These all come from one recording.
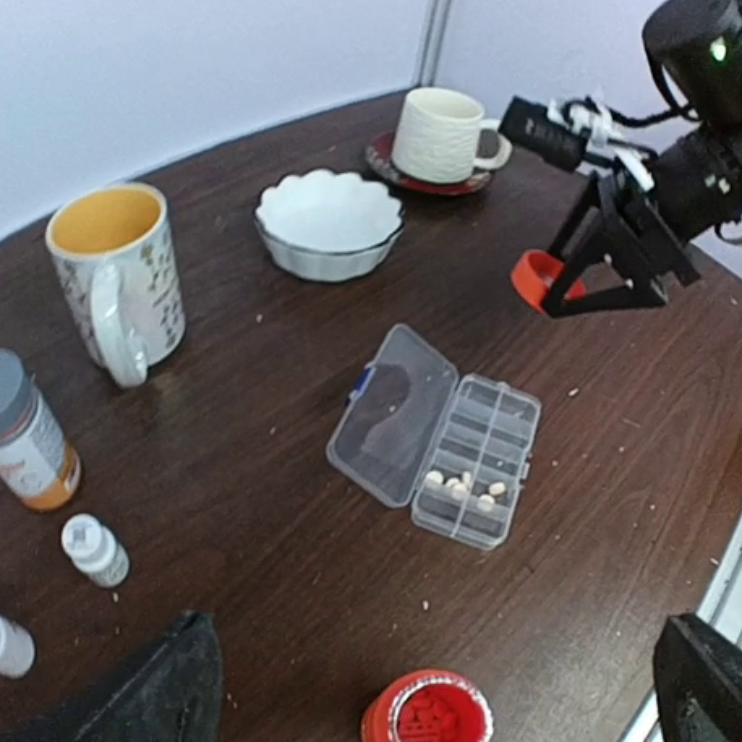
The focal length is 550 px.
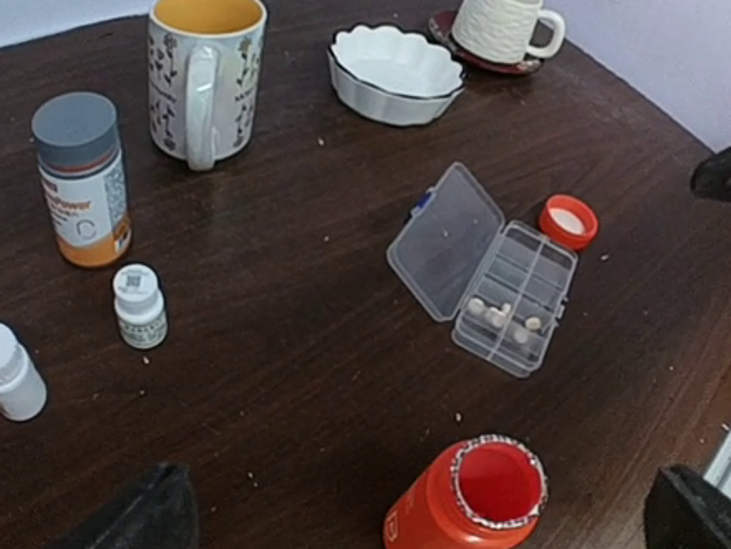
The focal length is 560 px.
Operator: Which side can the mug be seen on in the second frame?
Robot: Left.
